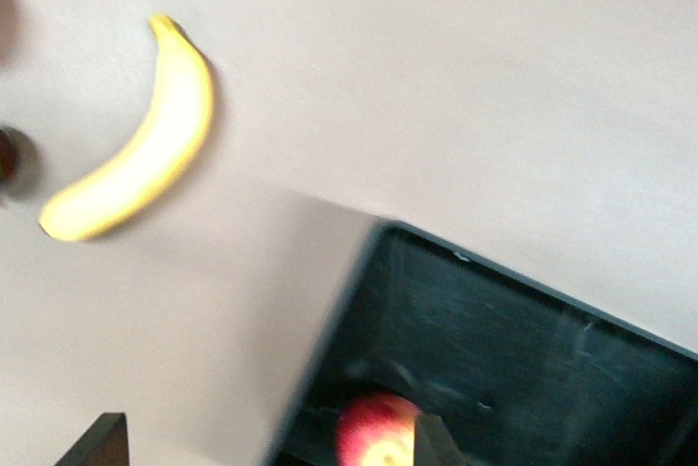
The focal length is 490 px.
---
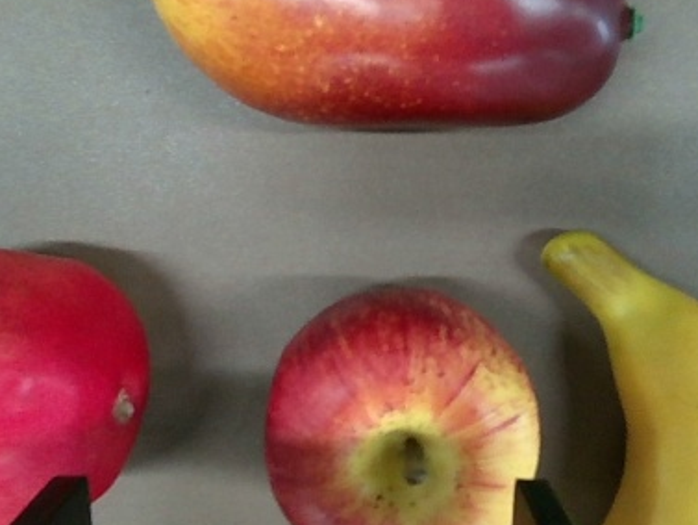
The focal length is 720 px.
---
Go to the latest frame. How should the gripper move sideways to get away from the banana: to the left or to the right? left
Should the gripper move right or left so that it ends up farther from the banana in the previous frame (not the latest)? right
